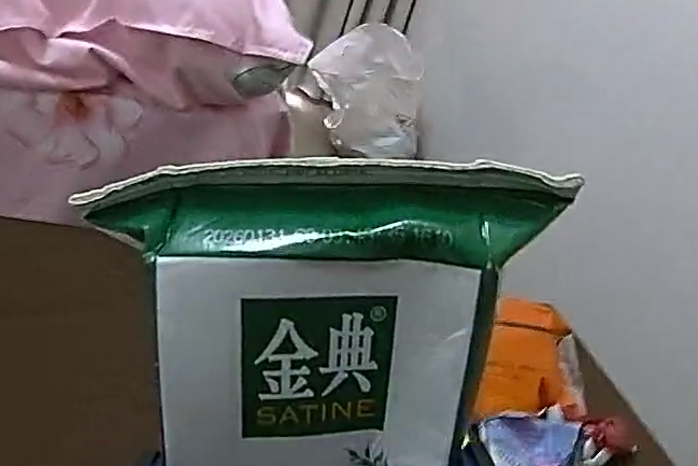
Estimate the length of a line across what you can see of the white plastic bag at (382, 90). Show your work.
Physical span ~ 30.5 cm
Edges: (319, 90), (421, 90)
Span in pixels = 421 - 319 = 102 px
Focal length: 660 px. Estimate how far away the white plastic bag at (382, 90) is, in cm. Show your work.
Depth = focal length * physical span / span in pixels = 660 * 30.5 / 102 = 197.4 cm
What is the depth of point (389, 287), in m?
0.103
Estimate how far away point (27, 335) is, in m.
0.356
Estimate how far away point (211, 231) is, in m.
0.102
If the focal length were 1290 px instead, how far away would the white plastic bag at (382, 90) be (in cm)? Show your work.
Depth = focal length * physical span / span in pixels = 1290 * 30.5 / 102 = 385.7 cm
